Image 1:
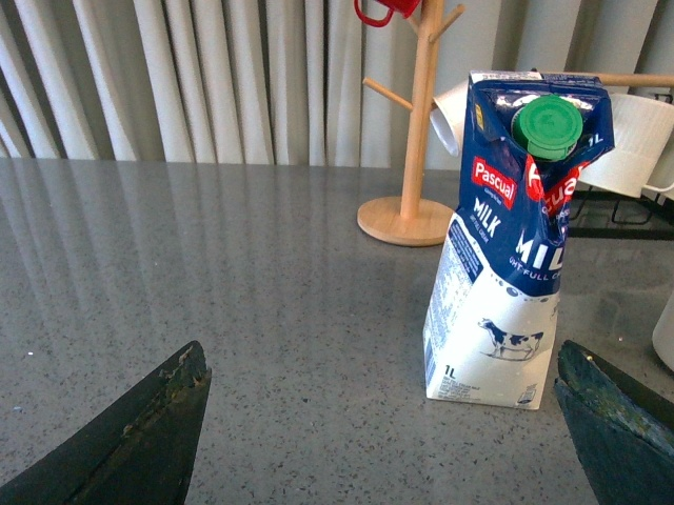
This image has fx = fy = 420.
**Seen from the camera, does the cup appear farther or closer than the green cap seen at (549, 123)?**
farther

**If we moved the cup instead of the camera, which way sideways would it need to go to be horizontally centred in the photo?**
left

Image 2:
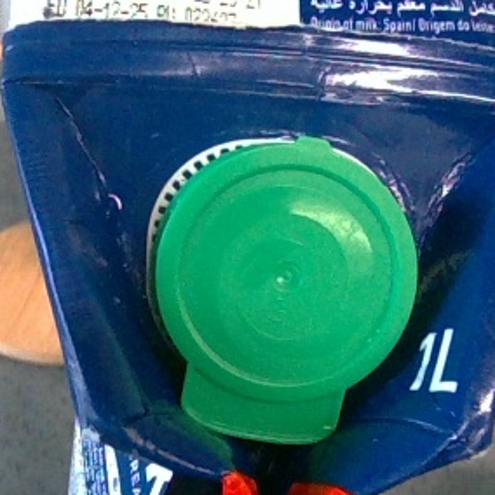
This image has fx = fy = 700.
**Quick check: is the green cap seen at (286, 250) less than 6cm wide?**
yep

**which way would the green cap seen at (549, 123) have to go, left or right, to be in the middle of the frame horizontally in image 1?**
left

